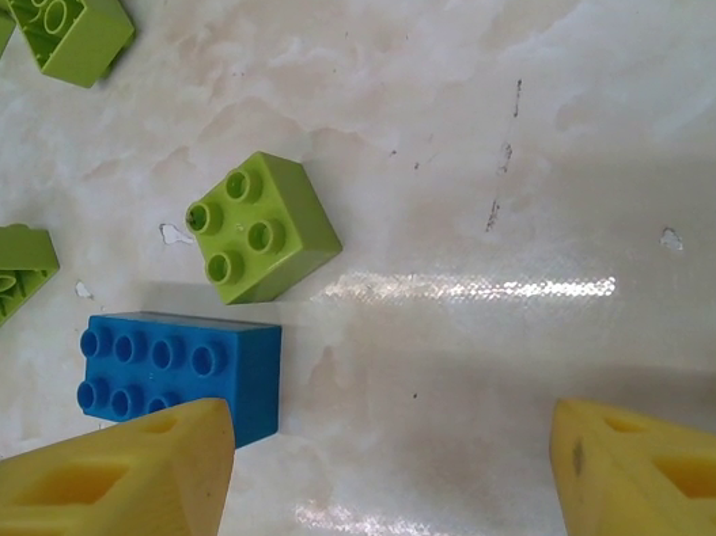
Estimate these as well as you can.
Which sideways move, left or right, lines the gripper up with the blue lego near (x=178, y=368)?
left
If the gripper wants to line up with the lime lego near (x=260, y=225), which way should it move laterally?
left
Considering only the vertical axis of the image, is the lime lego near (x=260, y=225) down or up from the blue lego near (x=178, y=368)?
up
